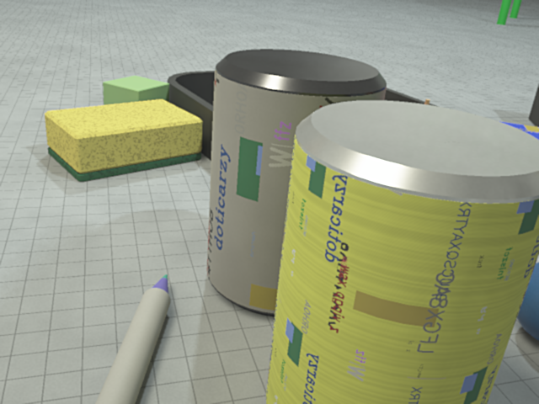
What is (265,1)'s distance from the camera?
180.1 cm

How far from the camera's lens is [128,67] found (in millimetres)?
696

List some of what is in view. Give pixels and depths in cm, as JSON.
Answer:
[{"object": "sponge", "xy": [122, 138], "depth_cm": 36.8}]

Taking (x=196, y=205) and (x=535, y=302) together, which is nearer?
(x=535, y=302)

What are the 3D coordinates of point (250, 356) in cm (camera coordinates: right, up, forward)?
(-0.8, -6.4, 22.2)

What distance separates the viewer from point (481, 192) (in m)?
0.121

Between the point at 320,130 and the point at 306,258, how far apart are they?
35mm

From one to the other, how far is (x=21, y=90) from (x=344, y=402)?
0.520 meters

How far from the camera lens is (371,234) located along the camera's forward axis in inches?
5.10

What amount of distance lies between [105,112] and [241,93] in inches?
8.77

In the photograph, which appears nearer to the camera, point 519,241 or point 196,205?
point 519,241

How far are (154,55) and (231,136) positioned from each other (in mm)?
620

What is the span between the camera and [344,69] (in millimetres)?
226

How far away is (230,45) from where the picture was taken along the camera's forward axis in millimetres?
928

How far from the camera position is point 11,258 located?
27.2 cm

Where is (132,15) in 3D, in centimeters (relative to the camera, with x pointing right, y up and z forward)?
(-30.0, 40.9, 117.2)

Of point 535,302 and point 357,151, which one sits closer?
point 357,151

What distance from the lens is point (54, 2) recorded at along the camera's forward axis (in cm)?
127.2
